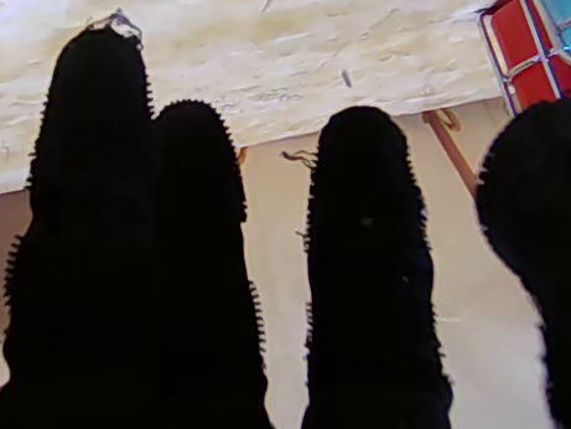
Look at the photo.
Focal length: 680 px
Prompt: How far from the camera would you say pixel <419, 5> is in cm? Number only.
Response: 28

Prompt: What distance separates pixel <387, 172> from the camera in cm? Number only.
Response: 12

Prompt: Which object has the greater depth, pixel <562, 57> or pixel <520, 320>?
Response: pixel <520, 320>

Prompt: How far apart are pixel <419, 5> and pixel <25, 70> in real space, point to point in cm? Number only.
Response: 16

